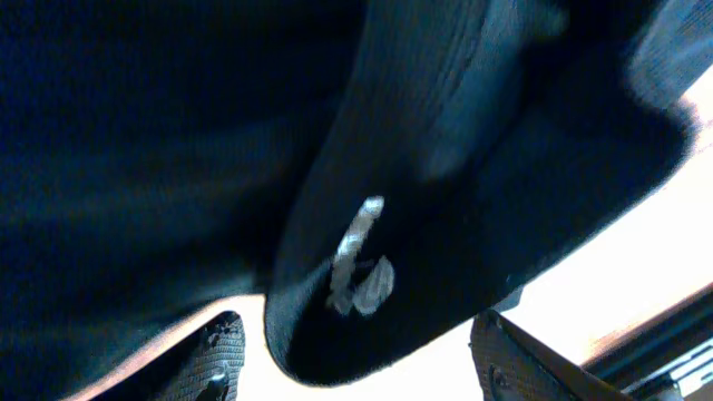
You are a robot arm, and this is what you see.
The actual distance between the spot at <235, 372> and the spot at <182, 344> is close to 2.5 centimetres.
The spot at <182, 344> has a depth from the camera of 7.2 centimetres.
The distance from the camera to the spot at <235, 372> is 9.2 centimetres.
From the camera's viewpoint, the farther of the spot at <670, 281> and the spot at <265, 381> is the spot at <670, 281>.
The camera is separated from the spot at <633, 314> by 20.5 centimetres.
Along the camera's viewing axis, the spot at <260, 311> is 13.4 centimetres out.
